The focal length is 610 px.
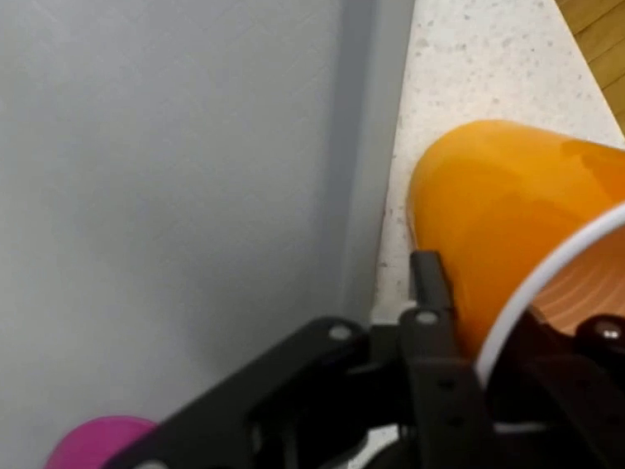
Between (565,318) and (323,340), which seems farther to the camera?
(565,318)

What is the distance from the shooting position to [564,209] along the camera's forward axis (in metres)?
0.120

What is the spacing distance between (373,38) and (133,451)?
14.7cm

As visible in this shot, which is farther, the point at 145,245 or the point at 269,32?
the point at 145,245

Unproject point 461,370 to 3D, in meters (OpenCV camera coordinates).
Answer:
(0.025, 0.023, 0.103)

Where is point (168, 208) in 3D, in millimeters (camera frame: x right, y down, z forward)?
(-51, -9, 216)

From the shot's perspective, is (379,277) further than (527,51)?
Yes

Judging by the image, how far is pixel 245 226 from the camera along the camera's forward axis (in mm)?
220

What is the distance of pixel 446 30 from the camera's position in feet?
0.649

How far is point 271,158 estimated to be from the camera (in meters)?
0.210

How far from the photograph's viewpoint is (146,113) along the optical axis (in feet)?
0.664

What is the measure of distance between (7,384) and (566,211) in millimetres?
218

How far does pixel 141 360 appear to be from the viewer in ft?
0.786

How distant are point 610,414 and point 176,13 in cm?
16.4

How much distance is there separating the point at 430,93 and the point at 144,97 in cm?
9.6

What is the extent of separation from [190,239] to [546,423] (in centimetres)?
15.0

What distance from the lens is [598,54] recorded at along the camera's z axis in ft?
3.755

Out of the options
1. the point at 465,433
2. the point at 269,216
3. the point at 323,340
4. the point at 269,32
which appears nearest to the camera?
the point at 465,433

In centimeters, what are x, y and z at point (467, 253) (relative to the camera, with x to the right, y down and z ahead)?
(3.7, 0.5, 14.3)

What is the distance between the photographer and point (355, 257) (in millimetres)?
226

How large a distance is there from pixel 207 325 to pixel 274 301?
0.091ft

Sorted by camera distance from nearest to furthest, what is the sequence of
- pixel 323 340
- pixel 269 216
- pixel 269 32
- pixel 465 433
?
pixel 465 433 → pixel 323 340 → pixel 269 32 → pixel 269 216

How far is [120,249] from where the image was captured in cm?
22.0
